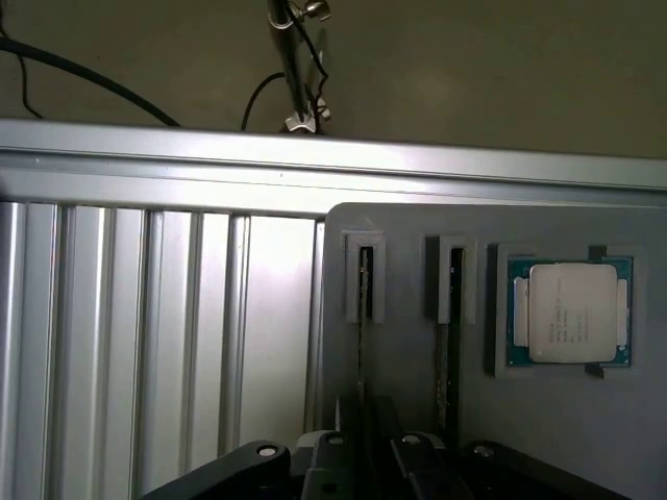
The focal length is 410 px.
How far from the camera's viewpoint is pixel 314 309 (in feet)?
0.64

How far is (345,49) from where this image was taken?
1.05 meters

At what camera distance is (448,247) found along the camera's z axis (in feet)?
0.53

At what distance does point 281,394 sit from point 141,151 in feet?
0.43

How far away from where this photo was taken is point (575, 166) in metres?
0.19

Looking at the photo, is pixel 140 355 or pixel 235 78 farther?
pixel 235 78

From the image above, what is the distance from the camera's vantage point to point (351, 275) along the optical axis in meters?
0.17

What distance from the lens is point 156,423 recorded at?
190 millimetres

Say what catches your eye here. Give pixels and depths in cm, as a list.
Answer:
- CPU chip (571, 314): 17.0 cm
- ram (362, 314): 16.0 cm
- grey holder (405, 344): 18.3 cm

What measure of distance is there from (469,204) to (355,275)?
0.06m

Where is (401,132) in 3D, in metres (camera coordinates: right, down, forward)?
(0.178, -0.315, 1.055)

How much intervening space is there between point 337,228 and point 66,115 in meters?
1.15

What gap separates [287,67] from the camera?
450mm

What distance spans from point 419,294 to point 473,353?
36mm

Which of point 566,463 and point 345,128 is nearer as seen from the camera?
point 566,463

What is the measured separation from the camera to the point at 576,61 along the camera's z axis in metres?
1.07

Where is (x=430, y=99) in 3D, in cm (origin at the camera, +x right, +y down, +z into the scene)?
(25.5, -40.3, 105.9)
